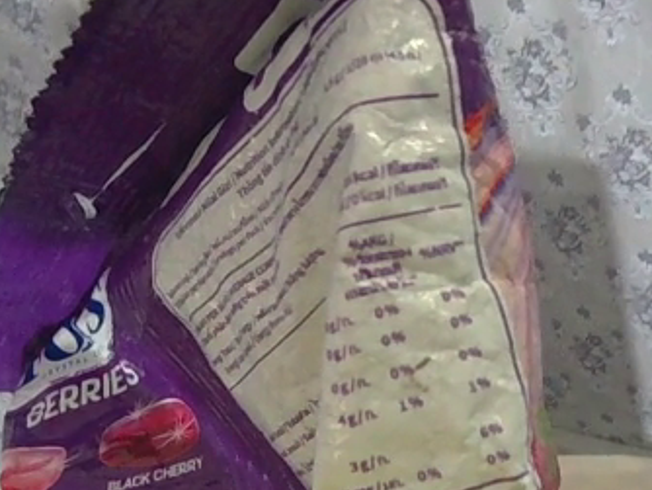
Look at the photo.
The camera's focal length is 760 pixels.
Could you tell me how far apart point (36,186) and the purple packet at (289,217) really are? Answer: About 3.8 cm.
